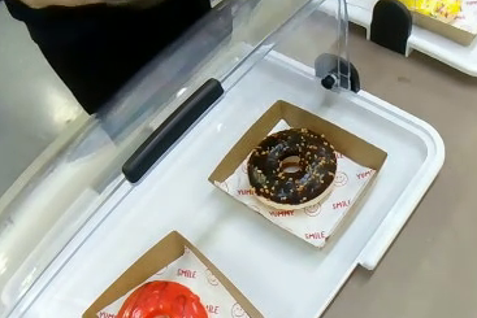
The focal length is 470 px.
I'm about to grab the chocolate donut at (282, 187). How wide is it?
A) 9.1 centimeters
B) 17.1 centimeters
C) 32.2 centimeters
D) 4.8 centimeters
A)

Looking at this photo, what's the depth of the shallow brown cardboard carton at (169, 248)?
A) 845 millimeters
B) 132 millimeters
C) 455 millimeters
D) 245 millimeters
C)

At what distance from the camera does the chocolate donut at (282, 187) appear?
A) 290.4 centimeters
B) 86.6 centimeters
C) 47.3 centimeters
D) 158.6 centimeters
C)

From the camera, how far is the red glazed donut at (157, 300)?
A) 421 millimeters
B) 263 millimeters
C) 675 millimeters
A)

